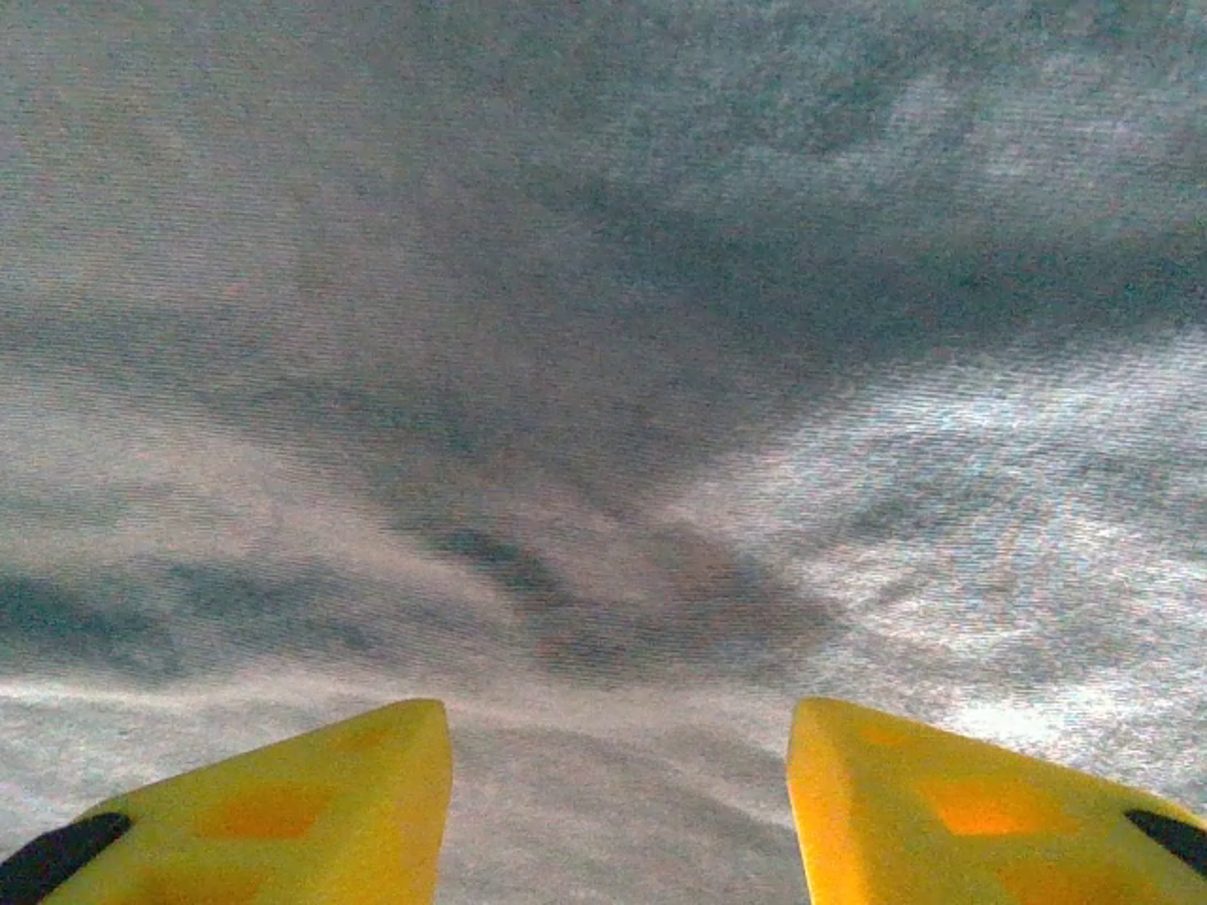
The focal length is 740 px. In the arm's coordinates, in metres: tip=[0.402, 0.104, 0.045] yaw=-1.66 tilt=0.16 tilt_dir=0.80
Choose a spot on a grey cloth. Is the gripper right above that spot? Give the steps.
Grey cloth: at (617, 378)
Where the gripper would land: (640, 597)
Offset right in the picture ≈ -0.003 m
Offset up in the picture ≈ 0.038 m
Picture right, in the arm's axes = (cos(yaw), sin(yaw)) = (cos(-1.66), sin(-1.66)) = (-0.089, -0.996)
Picture up, in the arm's axes = (-sin(yaw), cos(yaw)) = (0.996, -0.089)
Move = offset right * picture right + offset up * picture up = -0.003 * (-0.089, -0.996) + 0.038 * (0.996, -0.089) = (0.038, 0.000) m
Target = tip + move = (0.402, 0.104) + (0.038, 0.000) = (0.440, 0.104) m
Distance to move = sqrt(0.038^2 + 0.000^2) = 0.038 m
Lined up (within 0.02 m)? 0.038 >= 0.02, so no
